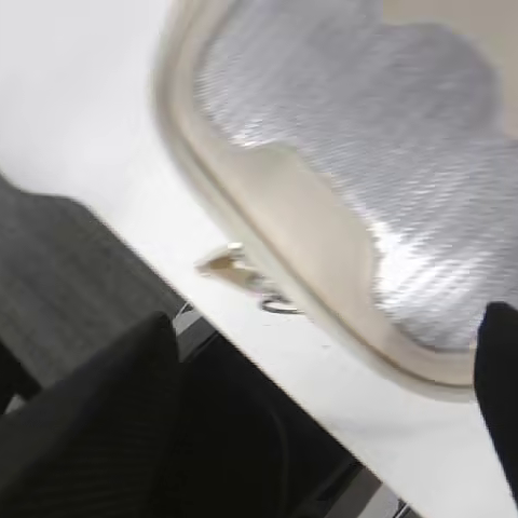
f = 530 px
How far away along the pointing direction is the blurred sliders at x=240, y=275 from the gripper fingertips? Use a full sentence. The forward offset of the blurred sliders at x=240, y=275 from the gripper's fingertips along the gripper's axis is 17.3 cm.
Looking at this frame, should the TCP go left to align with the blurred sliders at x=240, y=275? Yep.
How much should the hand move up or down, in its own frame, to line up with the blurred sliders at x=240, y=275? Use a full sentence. The up/down offset of the blurred sliders at x=240, y=275 from the tool axis, in the tool frame, is 7.3 cm down.
